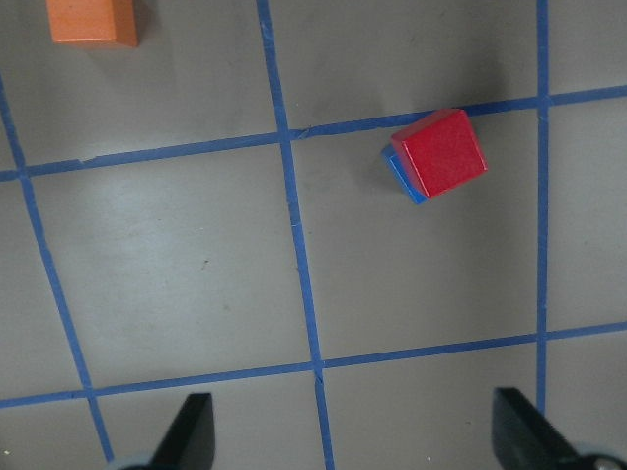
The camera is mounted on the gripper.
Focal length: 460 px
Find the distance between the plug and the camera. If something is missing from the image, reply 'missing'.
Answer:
missing
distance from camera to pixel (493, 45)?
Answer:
Its depth is about 40.1 cm.
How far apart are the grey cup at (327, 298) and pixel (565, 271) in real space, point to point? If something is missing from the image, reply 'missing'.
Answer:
missing
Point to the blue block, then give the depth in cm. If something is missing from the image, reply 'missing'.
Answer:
(400, 175), 38.0 cm
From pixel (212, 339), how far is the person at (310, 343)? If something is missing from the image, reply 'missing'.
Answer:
missing
